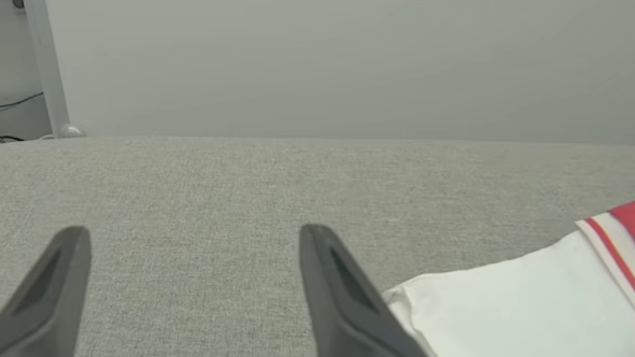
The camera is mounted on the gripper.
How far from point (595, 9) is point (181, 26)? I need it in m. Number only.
0.422
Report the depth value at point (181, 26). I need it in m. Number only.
0.598
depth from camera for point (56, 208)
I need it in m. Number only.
0.310
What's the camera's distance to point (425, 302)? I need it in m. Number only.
0.255
